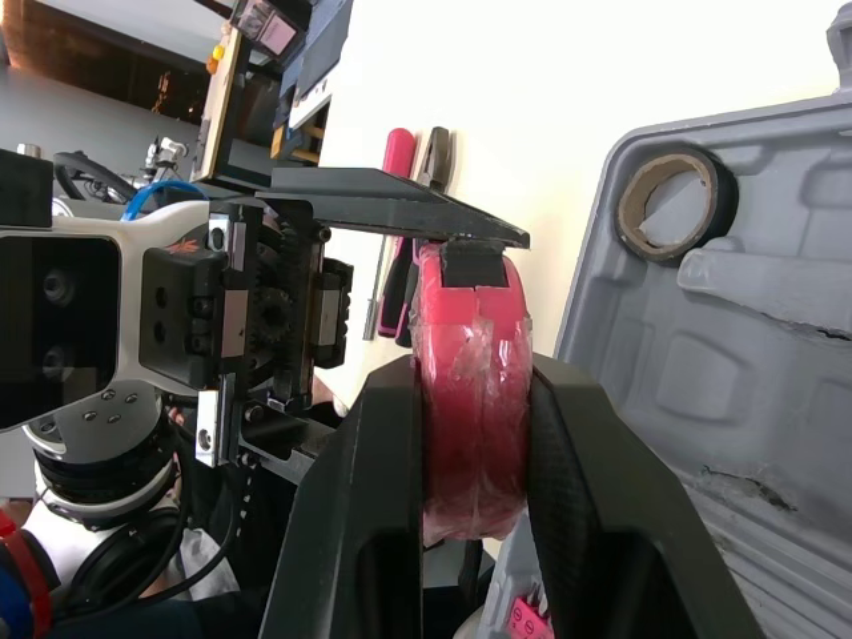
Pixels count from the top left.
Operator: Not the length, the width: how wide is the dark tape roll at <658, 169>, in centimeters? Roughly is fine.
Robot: I'd put it at 4 cm.
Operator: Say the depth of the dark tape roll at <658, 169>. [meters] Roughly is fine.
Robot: It's roughly 0.19 m from the lens.
